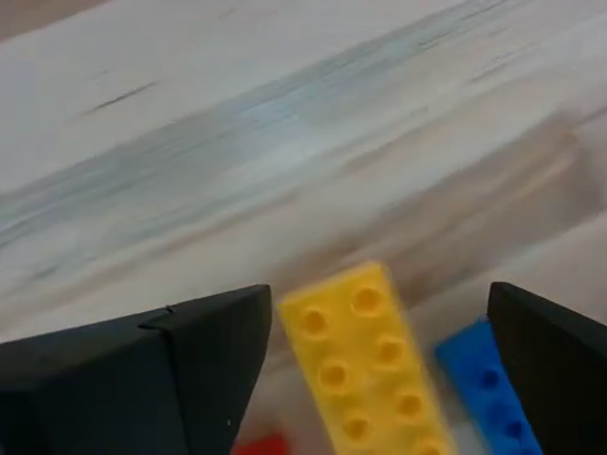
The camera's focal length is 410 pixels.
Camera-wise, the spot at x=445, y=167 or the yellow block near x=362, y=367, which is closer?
yellow block near x=362, y=367
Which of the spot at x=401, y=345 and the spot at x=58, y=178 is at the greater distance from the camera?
spot at x=58, y=178
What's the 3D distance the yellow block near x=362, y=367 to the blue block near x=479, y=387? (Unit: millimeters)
46
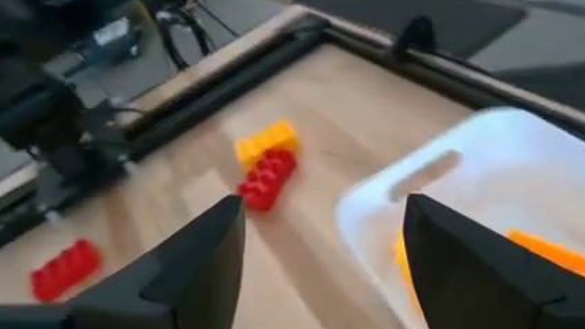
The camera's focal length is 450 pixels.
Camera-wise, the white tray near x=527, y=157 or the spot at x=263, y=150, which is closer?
white tray near x=527, y=157
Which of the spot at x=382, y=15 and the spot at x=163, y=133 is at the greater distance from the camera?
spot at x=382, y=15
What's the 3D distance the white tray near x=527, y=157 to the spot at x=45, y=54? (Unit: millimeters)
300
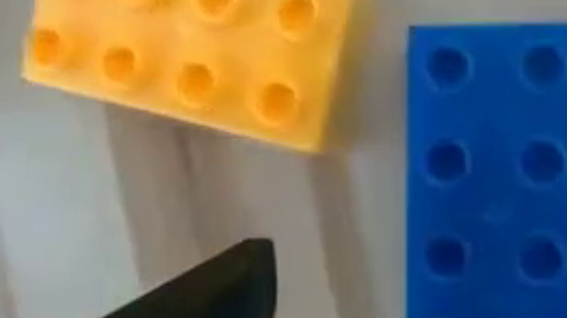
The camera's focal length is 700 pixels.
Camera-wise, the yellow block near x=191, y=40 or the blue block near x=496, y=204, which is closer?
blue block
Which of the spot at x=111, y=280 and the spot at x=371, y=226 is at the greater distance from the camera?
spot at x=111, y=280
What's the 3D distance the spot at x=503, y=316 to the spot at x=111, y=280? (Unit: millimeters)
91
